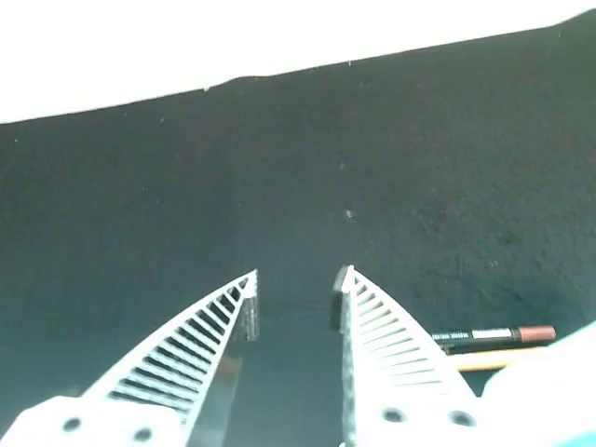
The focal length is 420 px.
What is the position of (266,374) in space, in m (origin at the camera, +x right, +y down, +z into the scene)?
(-0.017, 0.123, 0.334)

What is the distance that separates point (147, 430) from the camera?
7.2 centimetres

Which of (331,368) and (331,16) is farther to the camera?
(331,16)

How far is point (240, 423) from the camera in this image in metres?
0.322

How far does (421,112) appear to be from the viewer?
1.394 ft

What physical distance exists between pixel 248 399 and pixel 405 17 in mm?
428

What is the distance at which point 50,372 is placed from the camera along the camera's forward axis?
354 mm

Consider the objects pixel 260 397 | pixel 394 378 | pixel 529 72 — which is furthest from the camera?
pixel 529 72

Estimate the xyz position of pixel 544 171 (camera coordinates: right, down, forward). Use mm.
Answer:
(230, -42, 383)

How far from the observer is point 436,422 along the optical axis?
74 mm

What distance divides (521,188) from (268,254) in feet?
0.762

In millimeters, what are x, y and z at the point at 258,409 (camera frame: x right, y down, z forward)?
(-23, 146, 324)

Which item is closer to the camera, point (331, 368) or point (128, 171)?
point (331, 368)

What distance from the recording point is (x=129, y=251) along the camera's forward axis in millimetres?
394

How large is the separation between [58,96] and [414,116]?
39.7 centimetres

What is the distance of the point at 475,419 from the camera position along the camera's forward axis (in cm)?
7.4

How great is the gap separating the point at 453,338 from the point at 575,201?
0.168 m

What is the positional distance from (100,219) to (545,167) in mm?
419

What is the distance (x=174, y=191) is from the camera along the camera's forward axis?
418 millimetres

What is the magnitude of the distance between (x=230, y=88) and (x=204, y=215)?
15.5 centimetres

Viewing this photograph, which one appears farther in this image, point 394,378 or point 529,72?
point 529,72

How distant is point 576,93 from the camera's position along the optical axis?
0.415m

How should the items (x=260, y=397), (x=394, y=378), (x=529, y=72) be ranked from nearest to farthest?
1. (x=394, y=378)
2. (x=260, y=397)
3. (x=529, y=72)
